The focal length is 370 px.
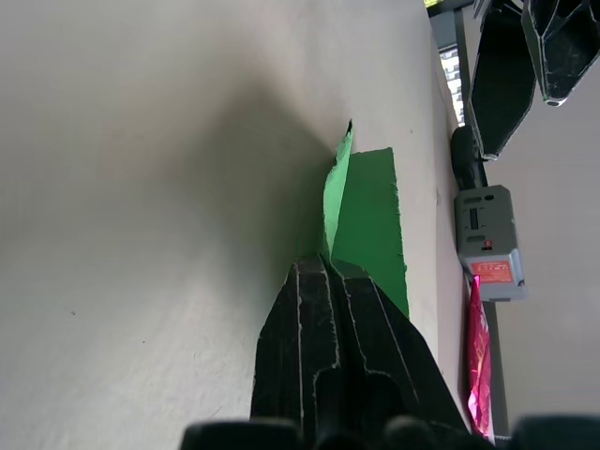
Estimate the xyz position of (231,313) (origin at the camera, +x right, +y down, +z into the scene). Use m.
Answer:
(-0.022, 0.028, 0.114)

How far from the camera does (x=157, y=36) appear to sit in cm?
10.3

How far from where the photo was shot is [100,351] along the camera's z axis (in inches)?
3.10

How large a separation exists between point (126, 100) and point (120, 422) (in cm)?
7.6

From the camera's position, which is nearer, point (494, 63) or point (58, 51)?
point (58, 51)

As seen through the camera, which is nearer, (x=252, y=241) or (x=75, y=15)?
(x=75, y=15)

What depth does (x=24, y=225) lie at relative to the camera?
70 millimetres

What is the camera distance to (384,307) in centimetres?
7.0

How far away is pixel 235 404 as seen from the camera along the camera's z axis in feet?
0.365

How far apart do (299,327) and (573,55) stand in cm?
13.6

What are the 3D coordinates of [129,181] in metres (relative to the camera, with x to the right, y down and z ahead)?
(-0.042, -0.010, 0.090)

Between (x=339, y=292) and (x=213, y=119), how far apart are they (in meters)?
0.074

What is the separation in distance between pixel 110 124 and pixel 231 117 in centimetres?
4.6

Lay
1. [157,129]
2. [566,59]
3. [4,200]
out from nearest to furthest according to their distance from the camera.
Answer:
1. [4,200]
2. [157,129]
3. [566,59]

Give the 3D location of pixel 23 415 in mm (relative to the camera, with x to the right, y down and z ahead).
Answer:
(-50, 35, 66)

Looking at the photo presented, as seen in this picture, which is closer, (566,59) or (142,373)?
(142,373)

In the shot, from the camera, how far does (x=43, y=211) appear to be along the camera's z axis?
7.3 cm

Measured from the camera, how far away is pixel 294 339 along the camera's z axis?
62mm

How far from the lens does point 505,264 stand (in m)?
0.465

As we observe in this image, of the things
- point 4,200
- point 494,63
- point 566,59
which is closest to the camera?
point 4,200

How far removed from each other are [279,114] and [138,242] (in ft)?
0.286

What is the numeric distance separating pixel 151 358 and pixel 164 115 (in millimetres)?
64

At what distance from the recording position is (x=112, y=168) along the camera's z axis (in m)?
0.087
